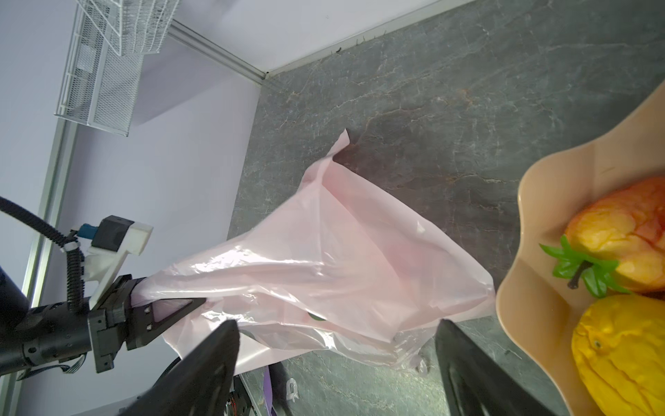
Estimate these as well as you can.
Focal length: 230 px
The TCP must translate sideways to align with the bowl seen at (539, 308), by 151 mm to the right.
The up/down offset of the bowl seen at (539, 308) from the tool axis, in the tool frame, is 56 mm down.
